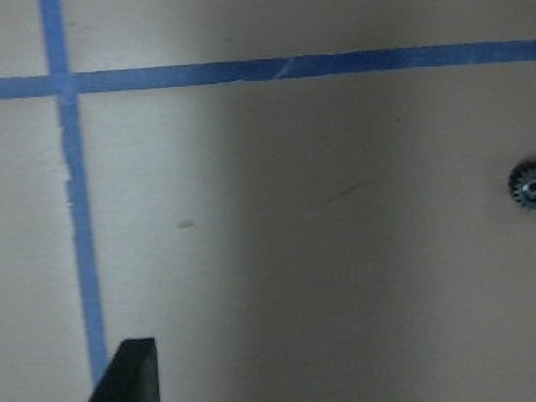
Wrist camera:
Which way, and how far, should the hand shift sideways to be centered on the small black bearing gear? Give it in mm. Answer in JSON. Count right as positive.
=> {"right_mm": 97}
What's the camera's distance to the small black bearing gear? Give it in mm. Answer in JSON.
=> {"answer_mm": 323}
